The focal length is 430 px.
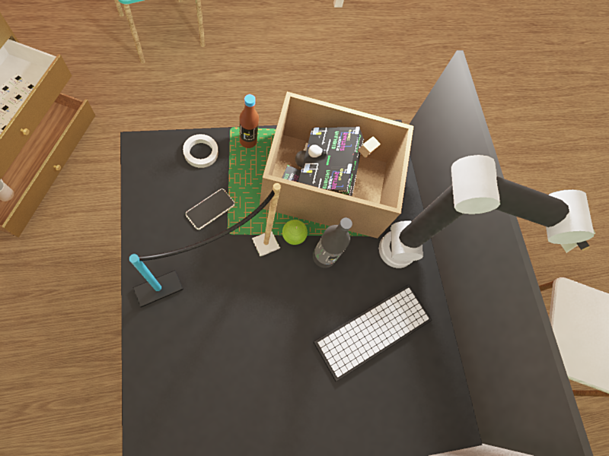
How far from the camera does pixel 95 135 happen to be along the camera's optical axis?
2398 millimetres

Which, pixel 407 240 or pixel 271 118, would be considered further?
pixel 271 118

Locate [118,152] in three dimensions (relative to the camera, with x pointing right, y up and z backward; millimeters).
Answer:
(-1023, 416, -2384)

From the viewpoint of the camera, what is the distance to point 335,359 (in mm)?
1260

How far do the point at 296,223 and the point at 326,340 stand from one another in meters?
0.361

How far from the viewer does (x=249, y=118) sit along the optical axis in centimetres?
132.5

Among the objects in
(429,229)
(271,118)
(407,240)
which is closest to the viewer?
(429,229)

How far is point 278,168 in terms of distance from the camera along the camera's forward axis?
1.461 meters

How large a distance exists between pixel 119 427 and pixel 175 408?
987 millimetres

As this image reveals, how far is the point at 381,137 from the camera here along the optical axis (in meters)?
1.398

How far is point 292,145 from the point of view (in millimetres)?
1499

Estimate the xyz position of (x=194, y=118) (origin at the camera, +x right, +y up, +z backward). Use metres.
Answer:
(-0.640, 0.635, -2.522)

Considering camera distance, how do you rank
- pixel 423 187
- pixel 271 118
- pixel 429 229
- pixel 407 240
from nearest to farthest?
pixel 429 229 → pixel 407 240 → pixel 423 187 → pixel 271 118

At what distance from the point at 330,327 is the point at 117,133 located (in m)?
1.785

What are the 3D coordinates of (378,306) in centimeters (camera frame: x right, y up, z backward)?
(22.8, -24.2, -133.2)

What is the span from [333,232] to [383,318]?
1.143ft

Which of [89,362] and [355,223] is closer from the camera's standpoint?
[355,223]

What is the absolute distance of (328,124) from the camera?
139.5 centimetres

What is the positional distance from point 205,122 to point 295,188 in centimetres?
150.2

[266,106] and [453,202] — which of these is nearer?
[453,202]

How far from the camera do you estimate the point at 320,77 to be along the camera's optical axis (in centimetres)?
275.4

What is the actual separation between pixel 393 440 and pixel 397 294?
41.5 centimetres

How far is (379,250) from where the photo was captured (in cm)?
140.6
